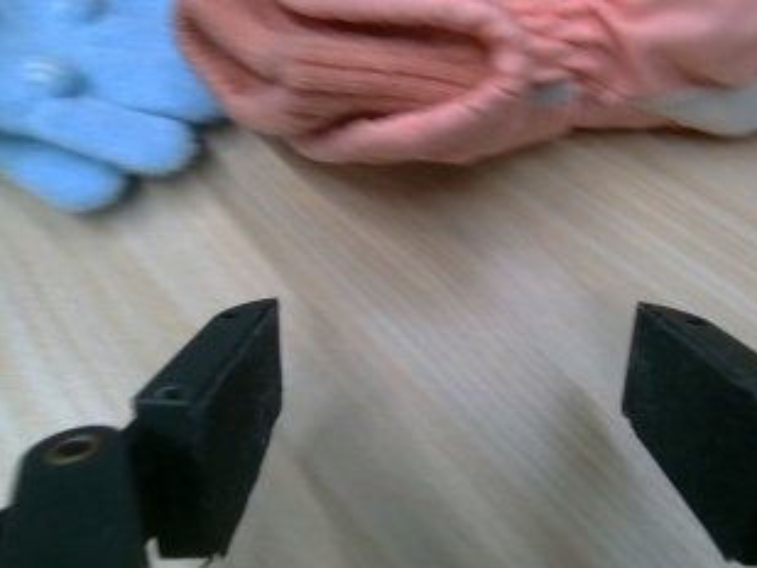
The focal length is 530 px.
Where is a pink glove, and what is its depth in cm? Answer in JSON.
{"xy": [388, 79], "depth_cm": 9.9}
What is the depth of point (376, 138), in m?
0.104
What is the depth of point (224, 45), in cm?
11.4
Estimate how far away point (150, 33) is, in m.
0.146
